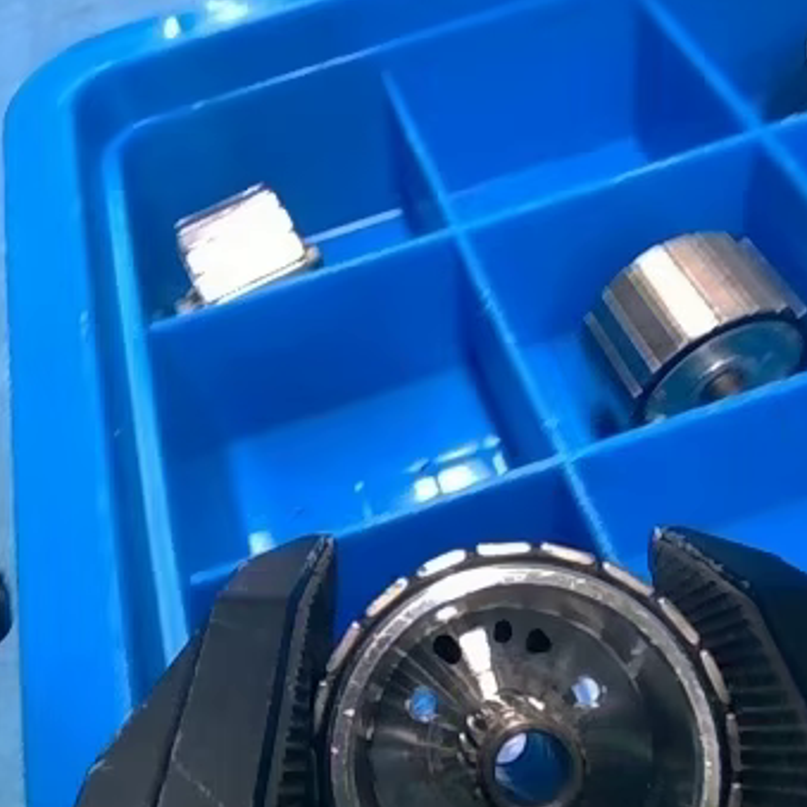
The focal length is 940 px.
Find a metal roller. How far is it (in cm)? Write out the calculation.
Location: (698, 324)
Endpoints: (601, 351), (786, 288)
Size in pixels = √((786 − 601)² + (351 − 288)²) = 195 px
Real size ≈ 3.1 cm
Distance = focal length × real size / size in pixels = 940 × 3.1 / 195 = 14.9 cm
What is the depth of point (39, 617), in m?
0.115
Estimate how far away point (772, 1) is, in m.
0.192
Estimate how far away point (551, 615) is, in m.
0.085
